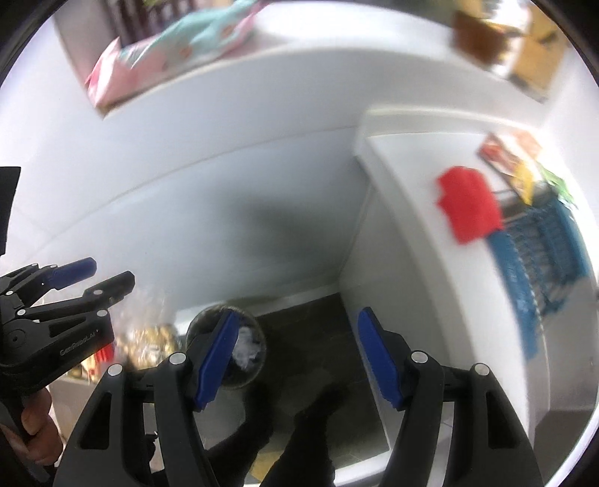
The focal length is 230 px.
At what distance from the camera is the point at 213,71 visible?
0.154 metres

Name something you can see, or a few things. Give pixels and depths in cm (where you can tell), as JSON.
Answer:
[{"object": "blue rack", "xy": [539, 255]}, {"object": "white counter", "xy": [404, 210], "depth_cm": 24.1}]

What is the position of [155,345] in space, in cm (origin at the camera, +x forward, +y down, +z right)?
(80.8, 39.9, -62.4)

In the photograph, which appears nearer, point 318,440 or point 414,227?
point 414,227

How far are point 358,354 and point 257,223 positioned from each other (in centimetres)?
73.2

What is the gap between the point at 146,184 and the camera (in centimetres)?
24.6

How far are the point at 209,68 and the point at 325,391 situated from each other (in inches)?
39.66

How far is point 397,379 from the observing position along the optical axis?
6.7 cm

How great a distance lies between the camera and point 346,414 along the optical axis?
0.770m

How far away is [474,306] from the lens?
0.178 metres

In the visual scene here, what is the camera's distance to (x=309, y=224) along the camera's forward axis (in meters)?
0.475

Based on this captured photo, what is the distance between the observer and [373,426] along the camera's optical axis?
738 millimetres

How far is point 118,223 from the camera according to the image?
0.927ft

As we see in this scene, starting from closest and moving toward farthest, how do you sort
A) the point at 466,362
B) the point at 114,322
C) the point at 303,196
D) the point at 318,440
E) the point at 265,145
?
1. the point at 466,362
2. the point at 265,145
3. the point at 303,196
4. the point at 318,440
5. the point at 114,322

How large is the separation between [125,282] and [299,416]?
91.3 cm

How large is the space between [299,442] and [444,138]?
772 millimetres

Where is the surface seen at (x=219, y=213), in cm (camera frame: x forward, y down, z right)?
(35.7, -6.6, -13.0)

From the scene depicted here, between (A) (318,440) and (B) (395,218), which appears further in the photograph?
(A) (318,440)
